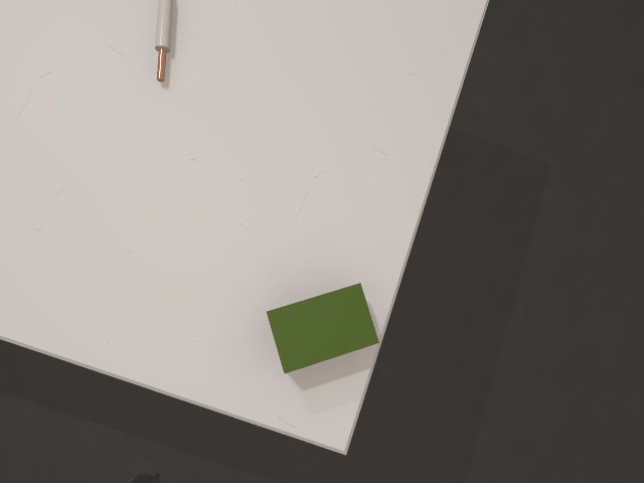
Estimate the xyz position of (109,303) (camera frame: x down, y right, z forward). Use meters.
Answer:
(0.031, -0.107, 0.244)

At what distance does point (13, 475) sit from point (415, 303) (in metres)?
0.773

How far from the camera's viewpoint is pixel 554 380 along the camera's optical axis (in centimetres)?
96.6

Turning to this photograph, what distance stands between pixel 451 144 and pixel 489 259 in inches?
9.83

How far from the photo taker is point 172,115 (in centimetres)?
26.2

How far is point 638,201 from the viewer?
41.11 inches

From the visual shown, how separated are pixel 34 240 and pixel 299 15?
0.614ft

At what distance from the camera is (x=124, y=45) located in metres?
0.264

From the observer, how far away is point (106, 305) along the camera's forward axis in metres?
0.244

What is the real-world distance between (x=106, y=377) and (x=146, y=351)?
722mm

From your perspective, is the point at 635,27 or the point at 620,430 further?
the point at 635,27

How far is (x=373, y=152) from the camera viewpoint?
0.272 m

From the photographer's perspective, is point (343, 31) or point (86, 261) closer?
point (86, 261)

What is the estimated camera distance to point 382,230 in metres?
0.266

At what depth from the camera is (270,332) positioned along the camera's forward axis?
0.823ft

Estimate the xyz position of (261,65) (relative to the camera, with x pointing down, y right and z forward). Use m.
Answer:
(-0.098, -0.034, 0.272)

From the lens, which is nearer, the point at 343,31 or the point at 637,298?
the point at 343,31
